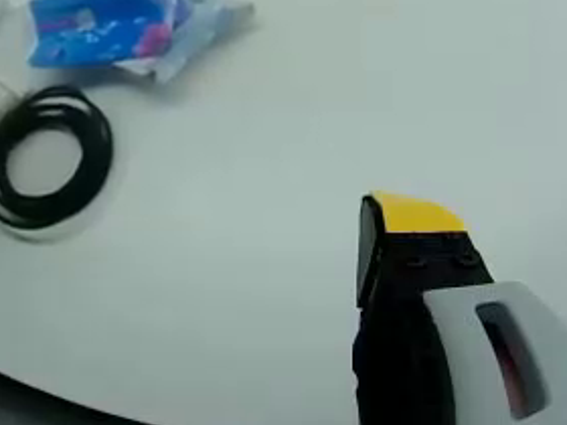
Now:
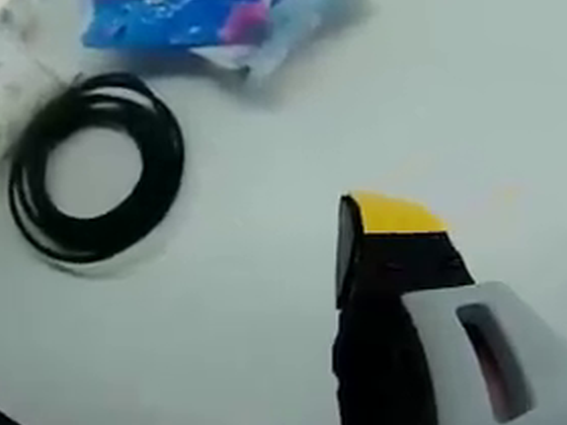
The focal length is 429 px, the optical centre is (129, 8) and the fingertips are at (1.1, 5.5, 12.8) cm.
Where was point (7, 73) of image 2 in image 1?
out of view
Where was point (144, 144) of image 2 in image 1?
[82, 138]
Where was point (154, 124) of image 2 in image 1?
[89, 122]
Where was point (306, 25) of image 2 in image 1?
[202, 39]
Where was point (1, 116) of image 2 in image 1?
out of view
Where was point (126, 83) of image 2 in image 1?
[66, 93]
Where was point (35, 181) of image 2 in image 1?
out of view
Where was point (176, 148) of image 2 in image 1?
[106, 139]
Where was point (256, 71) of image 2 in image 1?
[160, 75]
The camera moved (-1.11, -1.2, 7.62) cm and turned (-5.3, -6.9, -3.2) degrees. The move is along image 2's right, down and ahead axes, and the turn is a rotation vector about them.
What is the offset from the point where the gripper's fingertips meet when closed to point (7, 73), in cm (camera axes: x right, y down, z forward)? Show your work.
In image 1: out of view, so can't triangulate
Depth by eye ≈ 25.2 cm
Right of the camera ≈ -7.5 cm
Down from the camera ≈ 4.0 cm
From the fingertips = (right, down, depth) − fingertips = (-7.5, 4.0, 25.2) − (1.1, 5.5, 12.8) = (-8.6, -1.5, 12.4) cm
Between the fingers? no
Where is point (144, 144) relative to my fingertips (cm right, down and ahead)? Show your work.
In image 1: (82, 138)
Lens distortion: small
Corrected for the turn = (82, 138) rotated by (5.3, 6.9, 3.2) degrees = (128, 94)
Shift in y = 94 − 144 = -50 px
Pixels from centre = 94 − 8 = 86 px
Depth = (focal length × move down − pixels from centre × move ahead) / shift = (429 × (-1.2) − 86 × 7.62) / (-50) = (-514.8 − 655.32) / (-50) = -1170.12 / (-50) = 23.4 cm
Right of the camera ≈ 0.9 cm
Down from the camera ≈ 7.8 cm
From the fingertips = (right, down, depth) − fingertips = (0.9, 7.8, 23.4) − (1.1, 5.5, 12.8) = (-0.2, 2.3, 10.6) cm
Between the fingers? no
